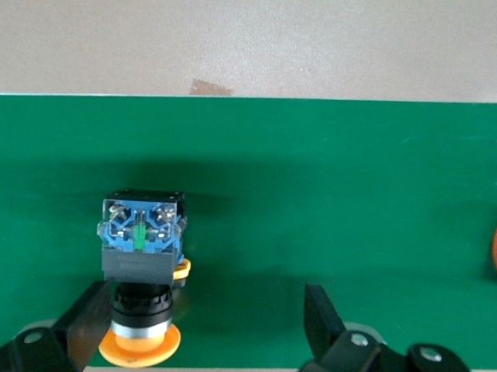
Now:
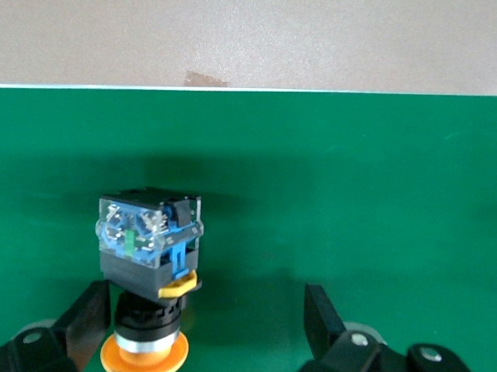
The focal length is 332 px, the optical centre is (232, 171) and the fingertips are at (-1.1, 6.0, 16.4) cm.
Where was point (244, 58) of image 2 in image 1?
[247, 67]
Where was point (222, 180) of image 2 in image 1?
[220, 182]
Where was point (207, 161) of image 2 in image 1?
[205, 165]
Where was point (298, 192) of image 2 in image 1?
[294, 194]
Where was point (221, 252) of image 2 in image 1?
[215, 250]
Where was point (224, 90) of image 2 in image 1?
[228, 97]
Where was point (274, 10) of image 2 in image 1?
[275, 22]
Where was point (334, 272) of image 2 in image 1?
[327, 270]
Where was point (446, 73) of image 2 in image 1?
[440, 80]
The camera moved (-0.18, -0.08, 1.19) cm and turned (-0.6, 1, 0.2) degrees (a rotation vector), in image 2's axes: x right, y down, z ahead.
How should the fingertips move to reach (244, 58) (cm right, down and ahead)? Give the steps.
In image 1: (247, 67)
Lens distortion: small
Without the rotation = (247, 67) rotated by (0.6, -1, -0.2) degrees = (241, 63)
Parallax in y = 63 - 58 = 5 px, too small to triangulate
Estimated depth: about 21.5 cm
Right of the camera = (x - centre x) * depth / focal length = (244 - 232) * 21.5 / 332 = 0.8 cm
Down from the camera = (y - centre y) * depth / focal length = (58 - 171) * 21.5 / 332 = -7.3 cm
From the fingertips = (right, down, depth) - fingertips = (0.8, -7.3, 21.5) - (-1.1, 6.0, 16.4) = (1.9, -13.3, 5.1) cm
Would the fingertips close on that exact spot? no
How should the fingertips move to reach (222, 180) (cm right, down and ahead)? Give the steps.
In image 1: (220, 182)
Lens distortion: small
Without the rotation = (220, 182) rotated by (0.6, -1, -0.2) degrees = (214, 179)
Parallax in x = 214 - 222 = -8 px, too small to triangulate
Estimated depth: about 15.5 cm
Right of the camera = (x - centre x) * depth / focal length = (222 - 232) * 15.5 / 332 = -0.5 cm
Down from the camera = (y - centre y) * depth / focal length = (180 - 171) * 15.5 / 332 = 0.4 cm
From the fingertips = (right, down, depth) - fingertips = (-0.5, 0.4, 15.5) - (-1.1, 6.0, 16.4) = (0.6, -5.6, -0.9) cm
Would the fingertips close on that exact spot? no
